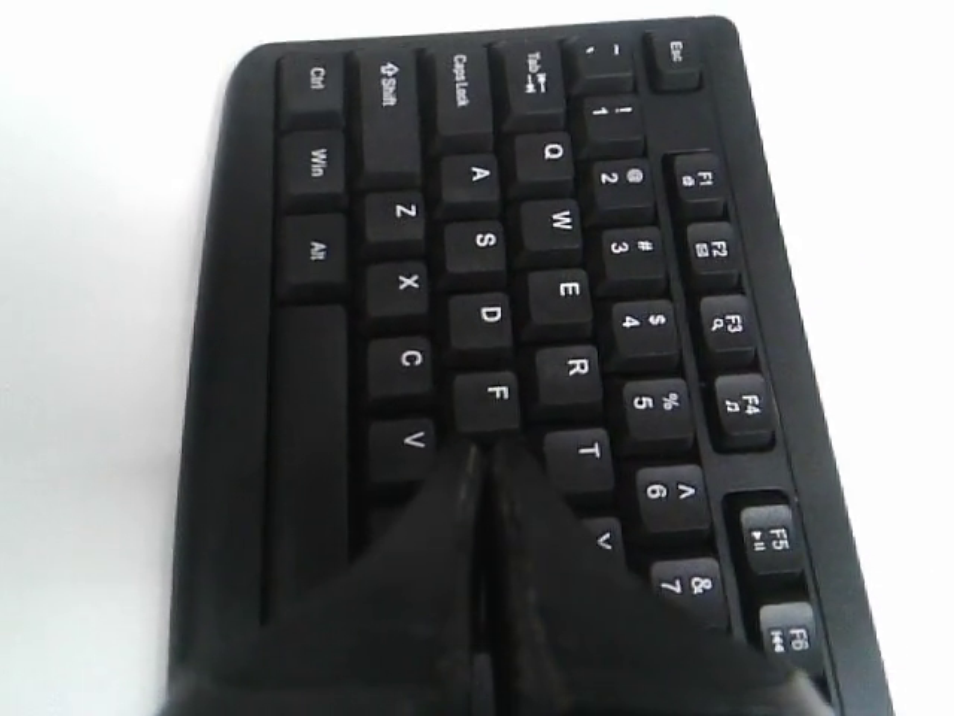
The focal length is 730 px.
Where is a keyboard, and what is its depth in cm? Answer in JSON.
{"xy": [479, 234], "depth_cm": 17.6}
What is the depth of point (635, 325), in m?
0.168
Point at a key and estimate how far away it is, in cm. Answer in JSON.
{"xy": [389, 123], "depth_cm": 18.6}
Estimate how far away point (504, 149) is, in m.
0.186
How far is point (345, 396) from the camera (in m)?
0.163
